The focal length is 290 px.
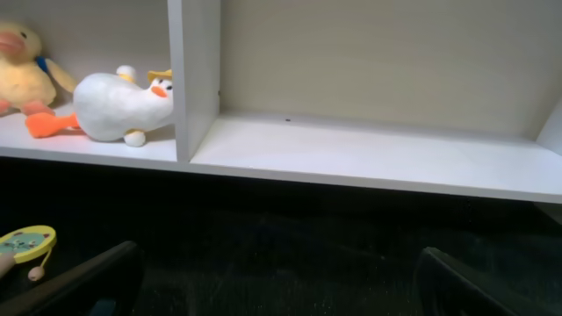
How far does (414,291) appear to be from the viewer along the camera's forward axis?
29.5 cm

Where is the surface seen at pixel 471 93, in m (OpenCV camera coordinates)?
(0.313, -0.110, 0.466)

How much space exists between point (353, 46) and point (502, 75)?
0.805 feet

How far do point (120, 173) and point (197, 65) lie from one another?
0.249 meters

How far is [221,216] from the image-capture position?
37.6cm

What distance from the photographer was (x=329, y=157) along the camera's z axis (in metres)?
0.352

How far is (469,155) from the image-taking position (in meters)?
0.399

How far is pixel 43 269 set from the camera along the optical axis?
10.49 inches

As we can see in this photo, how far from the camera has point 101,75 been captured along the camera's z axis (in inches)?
12.24

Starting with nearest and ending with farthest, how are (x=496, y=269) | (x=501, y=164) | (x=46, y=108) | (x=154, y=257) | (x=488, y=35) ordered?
(x=154, y=257)
(x=496, y=269)
(x=46, y=108)
(x=501, y=164)
(x=488, y=35)

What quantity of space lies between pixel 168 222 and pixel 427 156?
347 mm

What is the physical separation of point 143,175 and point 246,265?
0.791 ft

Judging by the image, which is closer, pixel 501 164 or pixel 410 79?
pixel 501 164

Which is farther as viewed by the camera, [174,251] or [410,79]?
[410,79]

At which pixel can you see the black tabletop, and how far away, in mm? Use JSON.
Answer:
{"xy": [290, 254], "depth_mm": 325}

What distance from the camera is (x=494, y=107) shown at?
47.7 centimetres

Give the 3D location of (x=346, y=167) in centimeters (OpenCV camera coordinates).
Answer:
(7.7, 0.7, 33.3)

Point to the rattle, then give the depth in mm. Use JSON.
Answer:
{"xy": [25, 243], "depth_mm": 283}

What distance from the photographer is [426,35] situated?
1.403 feet
